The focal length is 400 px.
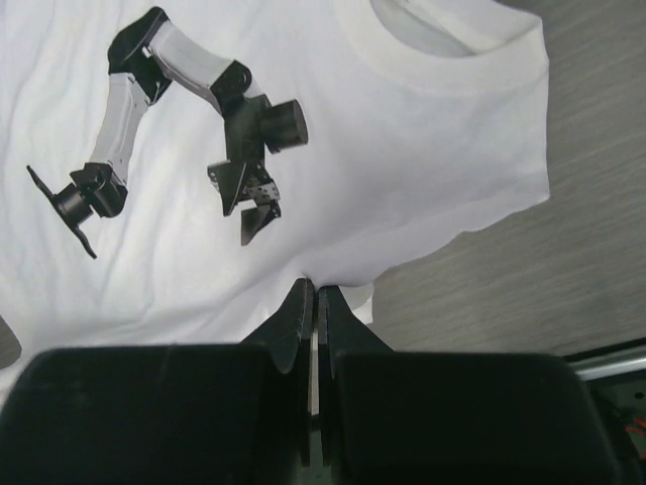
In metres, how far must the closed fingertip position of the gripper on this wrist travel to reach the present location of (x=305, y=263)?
0.212

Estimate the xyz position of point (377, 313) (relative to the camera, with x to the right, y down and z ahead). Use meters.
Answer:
(0.048, 0.066, 0.363)

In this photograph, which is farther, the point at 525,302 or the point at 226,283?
the point at 226,283

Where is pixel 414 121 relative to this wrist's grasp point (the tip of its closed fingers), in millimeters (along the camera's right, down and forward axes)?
(71, -109, 151)

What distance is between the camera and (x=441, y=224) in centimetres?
31.8

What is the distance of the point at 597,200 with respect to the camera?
0.283 meters

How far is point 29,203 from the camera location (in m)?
0.437

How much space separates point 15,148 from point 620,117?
55.1cm

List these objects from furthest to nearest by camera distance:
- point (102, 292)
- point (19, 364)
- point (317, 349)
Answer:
point (19, 364) → point (102, 292) → point (317, 349)

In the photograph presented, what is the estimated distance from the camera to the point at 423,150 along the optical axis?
0.305 metres

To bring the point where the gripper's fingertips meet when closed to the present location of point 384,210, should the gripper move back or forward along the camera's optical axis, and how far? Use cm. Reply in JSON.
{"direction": "forward", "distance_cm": 18.0}

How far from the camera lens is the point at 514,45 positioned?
266 mm

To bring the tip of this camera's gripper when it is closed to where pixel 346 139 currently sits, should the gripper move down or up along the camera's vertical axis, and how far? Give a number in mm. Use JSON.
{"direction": "up", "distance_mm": 100}

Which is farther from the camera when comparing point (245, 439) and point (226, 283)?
point (226, 283)

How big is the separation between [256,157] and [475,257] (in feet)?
0.664

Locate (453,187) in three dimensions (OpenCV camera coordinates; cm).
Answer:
(10.1, -4.2, 30.8)

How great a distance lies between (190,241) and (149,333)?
13.7 centimetres

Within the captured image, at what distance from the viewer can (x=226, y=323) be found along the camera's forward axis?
0.411 m

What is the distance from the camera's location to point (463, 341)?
13.71 inches

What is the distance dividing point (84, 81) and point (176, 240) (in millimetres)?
171

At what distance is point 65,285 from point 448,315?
433mm

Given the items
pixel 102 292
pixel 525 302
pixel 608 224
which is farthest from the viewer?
pixel 102 292

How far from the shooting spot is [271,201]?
0.354 meters

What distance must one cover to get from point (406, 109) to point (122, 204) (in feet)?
0.962

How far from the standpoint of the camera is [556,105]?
10.70 inches

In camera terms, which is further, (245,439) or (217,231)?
(217,231)

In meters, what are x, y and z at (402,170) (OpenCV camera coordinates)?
(0.062, -0.057, 0.314)
